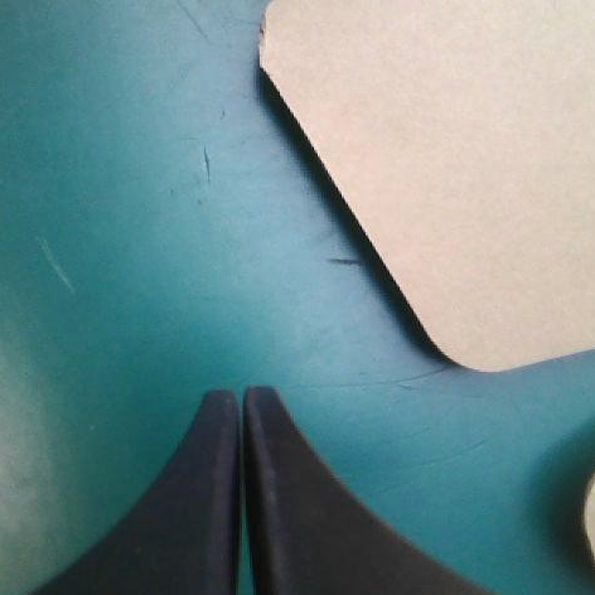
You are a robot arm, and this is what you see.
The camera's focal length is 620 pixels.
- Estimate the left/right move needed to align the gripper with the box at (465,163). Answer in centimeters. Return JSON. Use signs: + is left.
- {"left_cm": -6.8}
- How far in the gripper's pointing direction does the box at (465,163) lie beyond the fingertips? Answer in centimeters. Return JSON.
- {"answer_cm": 8.3}
